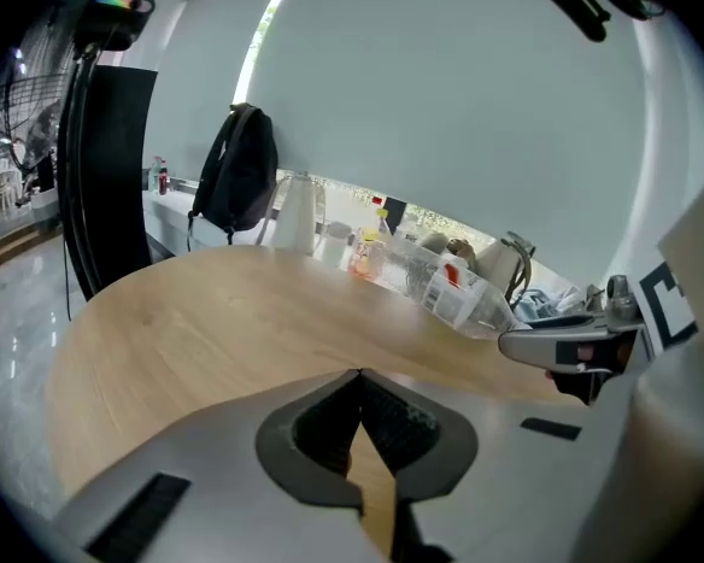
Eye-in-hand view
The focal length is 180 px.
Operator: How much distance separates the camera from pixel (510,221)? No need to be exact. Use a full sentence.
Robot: The camera is separated from pixel (510,221) by 441 millimeters.
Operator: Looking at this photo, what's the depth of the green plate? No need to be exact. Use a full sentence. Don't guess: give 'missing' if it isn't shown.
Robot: missing
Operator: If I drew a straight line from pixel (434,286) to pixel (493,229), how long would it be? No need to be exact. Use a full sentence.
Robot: The distance separating pixel (434,286) and pixel (493,229) is roughly 476 millimeters.
